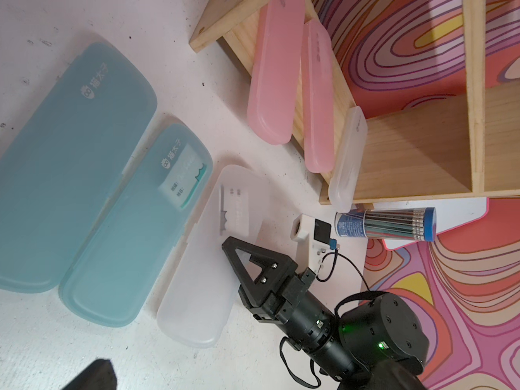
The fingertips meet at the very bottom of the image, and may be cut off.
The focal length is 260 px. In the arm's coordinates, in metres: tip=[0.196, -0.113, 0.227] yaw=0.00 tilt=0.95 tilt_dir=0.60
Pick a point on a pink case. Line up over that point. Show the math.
Pink case: at (274, 84)
Spot straight below the gripper: (79, 293)
Gap right in the image ≈ 0.192 m
Gap up in the image ≈ 0.222 m
Image right, in the arm's axes = (cos(yaw), sin(yaw)) = (cos(0.00), sin(0.00)) = (1.000, 0.000)
Image up, in the arm's axes = (-sin(yaw), cos(yaw)) = (0.000, 1.000)
Move = gap right × image right + gap up × image up = 0.192 × (1.000, 0.000) + 0.222 × (0.000, 1.000) = (0.192, 0.222) m
New position = tip + move = (0.196, -0.113) + (0.192, 0.222) = (0.388, 0.109) m
Distance to move = √(0.192² + 0.222²) = 0.294 m
Already lined up (within 0.02 m)? 0.294 ≥ 0.02, so no
